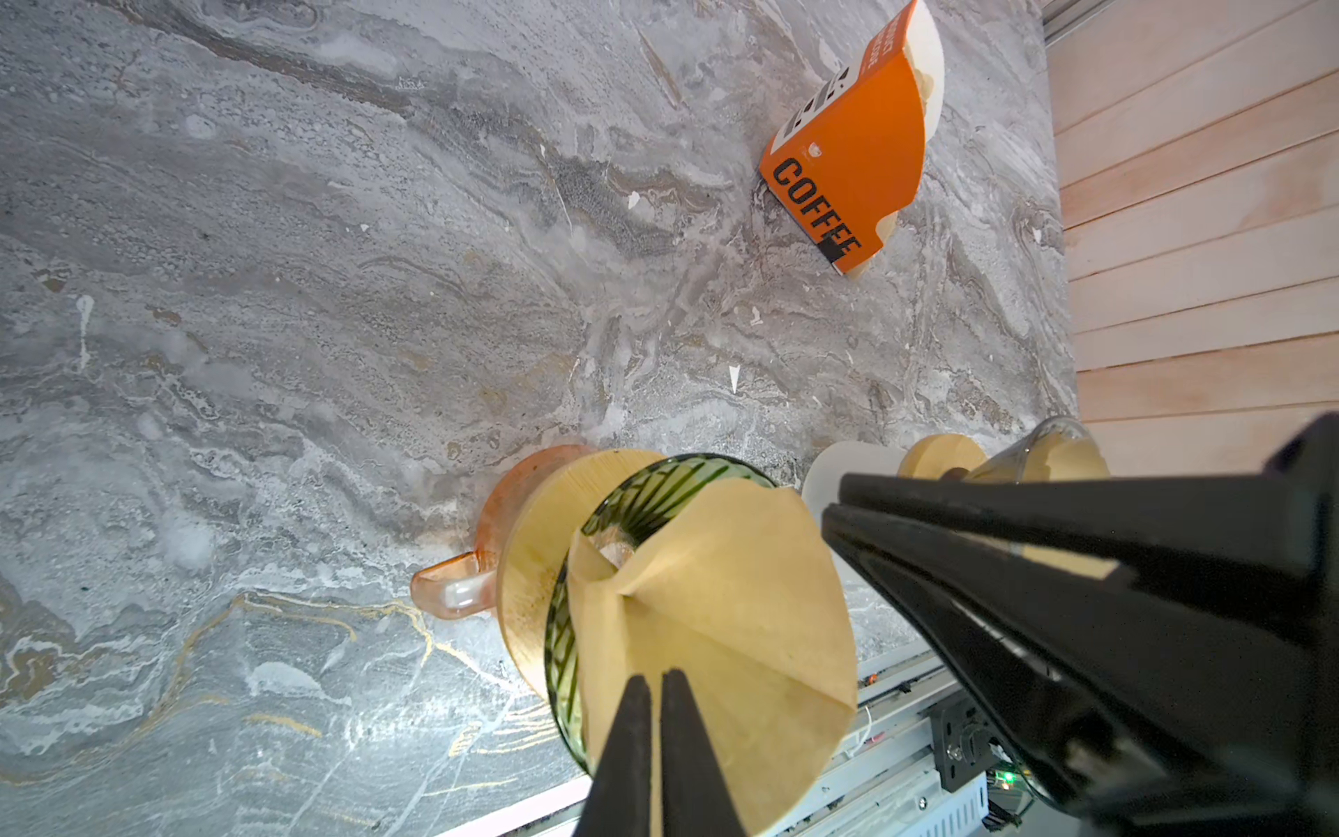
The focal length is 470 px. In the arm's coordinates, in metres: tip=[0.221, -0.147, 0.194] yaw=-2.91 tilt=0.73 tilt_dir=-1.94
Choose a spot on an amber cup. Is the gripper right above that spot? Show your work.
Amber cup: pixel (455, 588)
Spot straight below the gripper: (495, 567)
Error right in the picture ≈ -0.027 m
Error up in the picture ≈ 0.004 m
Picture right, in the arm's axes = (cos(yaw), sin(yaw)) = (cos(-2.91), sin(-2.91)) = (-0.973, -0.230)
Picture up, in the arm's axes = (-sin(yaw), cos(yaw)) = (0.230, -0.973)
Move = error right · picture right + error up · picture up = -0.027 · (-0.973, -0.230) + 0.004 · (0.230, -0.973) = (0.027, 0.002) m
Goal = tip + move = (0.221, -0.147) + (0.027, 0.002) = (0.248, -0.145) m
Length of the move = √(0.027² + 0.002²) = 0.027 m
Lined up (within 0.02 m)? 0.027 ≥ 0.02, so no
